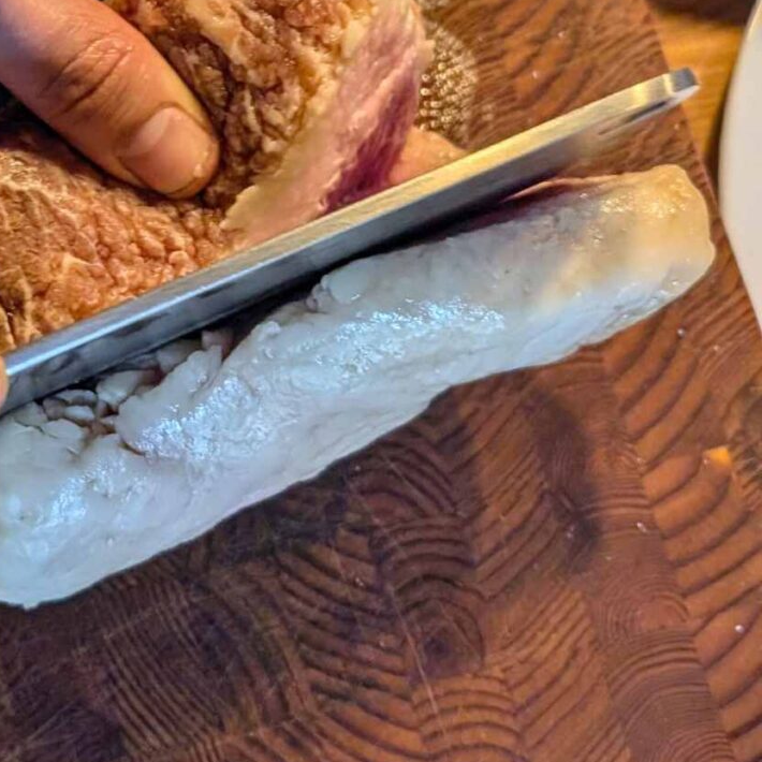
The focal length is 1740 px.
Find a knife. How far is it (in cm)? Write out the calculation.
Location: (336, 238)
Opposite edges: (12, 382), (693, 79)
Span in pixels = sqrt((693 - 12)**2 + (382 - 79)**2) = 745 px
True span ~ 12.4 cm
Depth = focal length * true span / span in pixels = 1740 * 12.4 / 745 = 29.0 cm
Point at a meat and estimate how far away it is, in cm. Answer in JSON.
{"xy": [310, 382], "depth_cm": 30.9}
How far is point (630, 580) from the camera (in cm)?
34.6
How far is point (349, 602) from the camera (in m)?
0.342
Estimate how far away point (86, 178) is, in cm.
31.6
